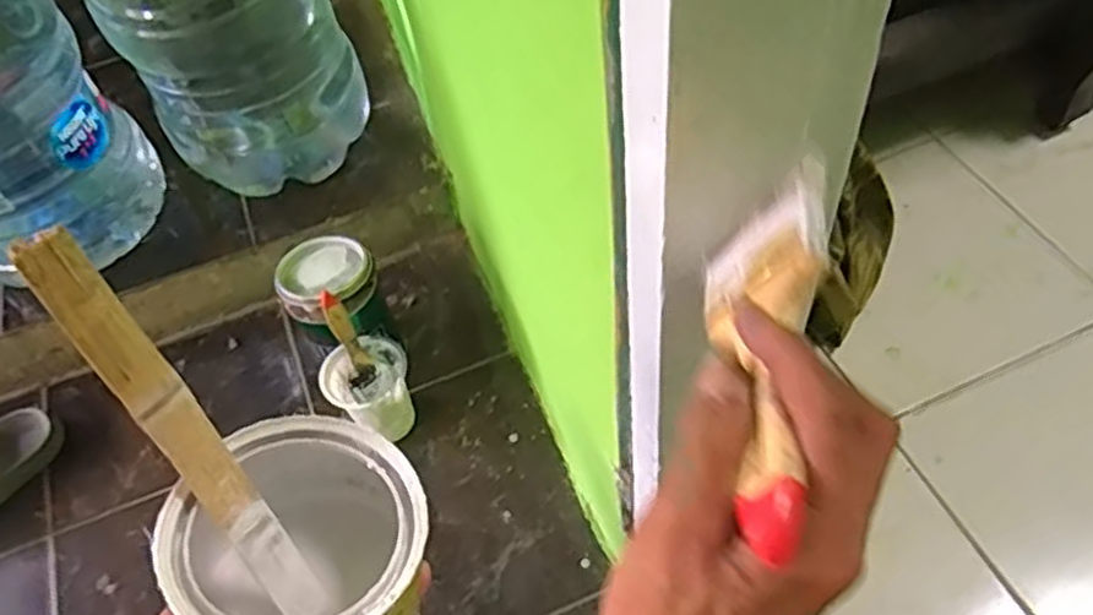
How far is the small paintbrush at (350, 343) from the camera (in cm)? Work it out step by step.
Edges: (327, 290), (365, 386)
True size parallel to the image plane ≈ 10.7 cm
Apparent size = √((365 − 327)² + (386 − 290)²) = 103 px
Focal length ≈ 830 px
Distance = focal length × true size / apparent size = 830 × 10.7 / 103 = 86.2 cm
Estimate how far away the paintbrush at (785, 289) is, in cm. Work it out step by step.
Edges: (809, 155), (767, 564)
True size parallel to the image plane ≈ 14.8 cm
Apparent size = √((809 − 767)² + (564 − 155)²) = 411 px
Distance = focal length × true size / apparent size = 830 × 14.8 / 411 = 29.9 cm
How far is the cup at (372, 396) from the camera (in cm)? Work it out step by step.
Edges: (386, 337), (386, 439)
True size parallel to the image plane ≈ 11.2 cm
Apparent size = 439 − 337 = 102 px
Distance = focal length × true size / apparent size = 830 × 11.2 / 102 = 91.1 cm
